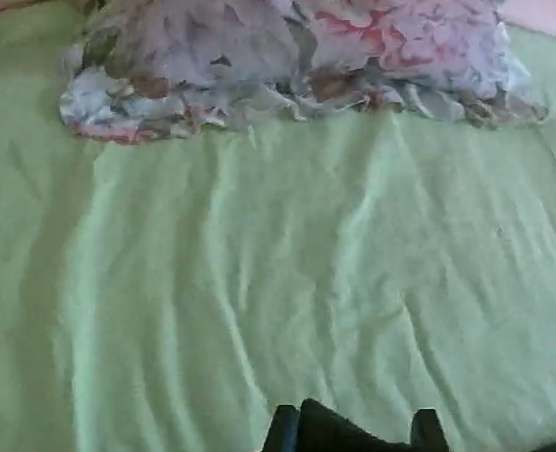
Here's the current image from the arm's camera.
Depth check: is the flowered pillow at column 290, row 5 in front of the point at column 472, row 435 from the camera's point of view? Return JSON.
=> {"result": false}
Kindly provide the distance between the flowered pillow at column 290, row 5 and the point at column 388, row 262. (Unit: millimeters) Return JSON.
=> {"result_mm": 214}
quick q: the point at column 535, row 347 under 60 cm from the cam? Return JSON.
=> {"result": true}
